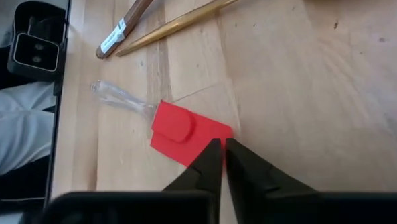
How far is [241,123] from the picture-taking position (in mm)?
71

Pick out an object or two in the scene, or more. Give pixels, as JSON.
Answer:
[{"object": "blade", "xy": [186, 137]}, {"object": "clear handle", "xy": [119, 100]}]

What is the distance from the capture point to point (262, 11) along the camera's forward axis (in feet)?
0.222

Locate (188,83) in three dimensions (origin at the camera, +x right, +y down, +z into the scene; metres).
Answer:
(-0.004, -0.011, 0.085)

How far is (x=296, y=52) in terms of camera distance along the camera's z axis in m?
0.063

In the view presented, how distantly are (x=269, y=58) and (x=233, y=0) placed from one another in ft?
0.078

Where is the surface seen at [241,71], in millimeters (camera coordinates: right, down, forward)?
(15, -14, 73)

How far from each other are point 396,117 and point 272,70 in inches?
1.26

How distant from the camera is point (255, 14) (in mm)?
69

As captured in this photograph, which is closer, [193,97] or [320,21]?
[320,21]

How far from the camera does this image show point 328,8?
0.062m

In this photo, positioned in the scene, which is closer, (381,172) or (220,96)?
(381,172)

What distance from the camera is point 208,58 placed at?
3.17 inches

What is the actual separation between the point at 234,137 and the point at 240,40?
0.032 metres

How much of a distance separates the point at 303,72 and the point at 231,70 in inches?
0.92

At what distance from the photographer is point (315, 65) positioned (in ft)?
0.195

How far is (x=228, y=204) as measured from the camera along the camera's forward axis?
0.223 feet
